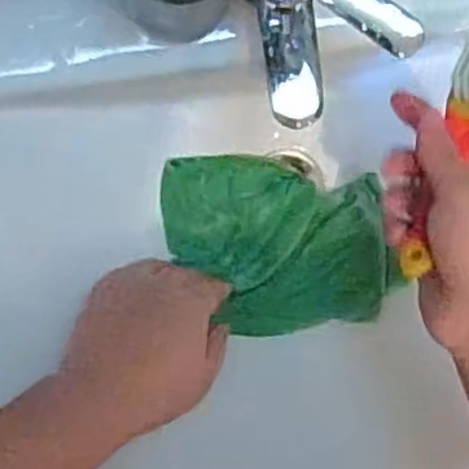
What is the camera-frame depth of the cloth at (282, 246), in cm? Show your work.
Edges: (166, 249), (393, 249)
True size across the line of sight: about 17.8 cm
Size in pixels = 393 - 166 = 227 px
Focal length: about 800 px
Distance from the camera = focal length * true size / size in pixels = 800 * 17.8 / 227 = 62.7 cm
